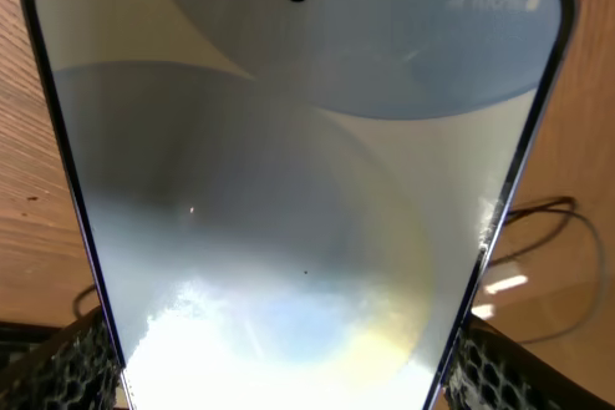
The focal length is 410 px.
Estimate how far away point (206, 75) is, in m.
0.06
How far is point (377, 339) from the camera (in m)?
0.09
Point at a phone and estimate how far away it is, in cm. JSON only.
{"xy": [298, 102], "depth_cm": 6.2}
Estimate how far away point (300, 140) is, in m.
0.07
